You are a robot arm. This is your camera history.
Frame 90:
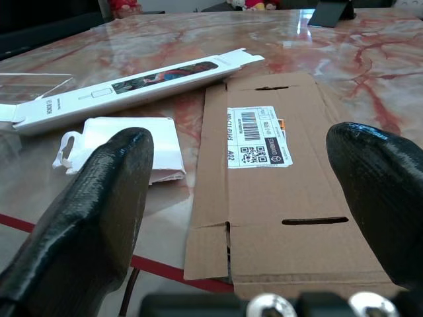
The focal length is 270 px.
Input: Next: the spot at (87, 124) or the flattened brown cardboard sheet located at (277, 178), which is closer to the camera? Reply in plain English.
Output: In the comparison between the spot at (87, 124) and the flattened brown cardboard sheet located at (277, 178), the closer to the camera is the flattened brown cardboard sheet located at (277, 178).
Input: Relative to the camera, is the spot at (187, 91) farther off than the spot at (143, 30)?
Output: Nope.
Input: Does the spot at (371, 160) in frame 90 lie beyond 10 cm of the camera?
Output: Nope.
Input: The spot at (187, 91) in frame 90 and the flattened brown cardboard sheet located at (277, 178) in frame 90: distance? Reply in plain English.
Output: Measured point to point, the spot at (187, 91) in frame 90 and the flattened brown cardboard sheet located at (277, 178) in frame 90 are 16.9 cm apart.
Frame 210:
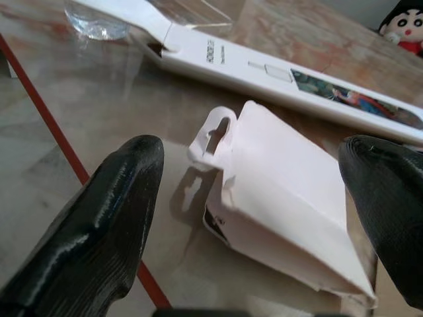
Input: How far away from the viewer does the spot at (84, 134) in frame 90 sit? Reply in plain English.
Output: Looking through the camera, the spot at (84, 134) in frame 90 is about 22.0 cm away.
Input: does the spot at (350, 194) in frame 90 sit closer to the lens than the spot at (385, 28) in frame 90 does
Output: Yep.
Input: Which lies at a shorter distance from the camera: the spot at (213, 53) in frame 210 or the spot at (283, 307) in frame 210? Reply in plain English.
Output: Measured from the camera, the closer of the spot at (213, 53) in frame 210 and the spot at (283, 307) in frame 210 is the spot at (283, 307) in frame 210.
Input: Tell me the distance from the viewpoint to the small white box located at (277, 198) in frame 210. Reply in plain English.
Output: The image puts the small white box located at (277, 198) in frame 210 at a depth of 11.7 cm.
